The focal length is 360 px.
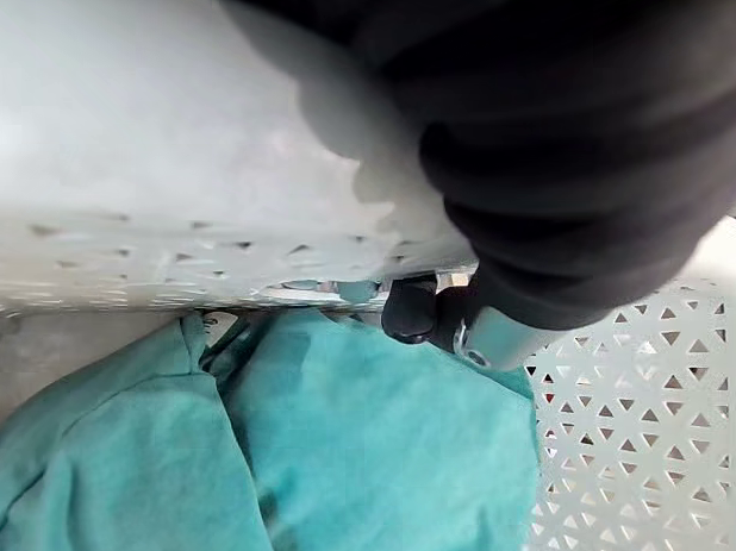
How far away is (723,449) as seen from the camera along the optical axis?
13.7cm

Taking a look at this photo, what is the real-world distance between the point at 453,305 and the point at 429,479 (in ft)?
0.29

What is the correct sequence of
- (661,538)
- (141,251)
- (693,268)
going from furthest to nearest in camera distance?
(661,538) > (693,268) > (141,251)

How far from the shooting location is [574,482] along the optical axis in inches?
7.24

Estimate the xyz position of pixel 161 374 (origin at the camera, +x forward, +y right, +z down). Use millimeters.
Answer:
(146, -84, 41)

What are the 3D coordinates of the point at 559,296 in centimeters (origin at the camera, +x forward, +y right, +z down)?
(6.6, 3.6, 0.4)

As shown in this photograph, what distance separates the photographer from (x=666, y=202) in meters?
0.05

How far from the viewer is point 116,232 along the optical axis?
0.06 meters

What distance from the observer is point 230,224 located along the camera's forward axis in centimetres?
6.3

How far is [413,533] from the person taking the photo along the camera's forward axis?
5.81 inches

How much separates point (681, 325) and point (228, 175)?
0.628 feet

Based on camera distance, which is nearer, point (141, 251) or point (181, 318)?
point (141, 251)

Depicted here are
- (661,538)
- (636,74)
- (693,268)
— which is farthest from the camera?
(661,538)

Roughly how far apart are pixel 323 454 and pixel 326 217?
0.359 feet

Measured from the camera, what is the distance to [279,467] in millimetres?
133

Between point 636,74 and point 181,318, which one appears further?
point 181,318

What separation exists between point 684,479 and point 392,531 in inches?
5.02

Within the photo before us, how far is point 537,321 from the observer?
0.264 ft

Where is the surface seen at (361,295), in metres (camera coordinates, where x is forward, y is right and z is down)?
(0.133, -0.003, 0.008)

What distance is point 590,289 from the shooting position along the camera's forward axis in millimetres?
63

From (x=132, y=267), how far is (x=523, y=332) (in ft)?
0.31
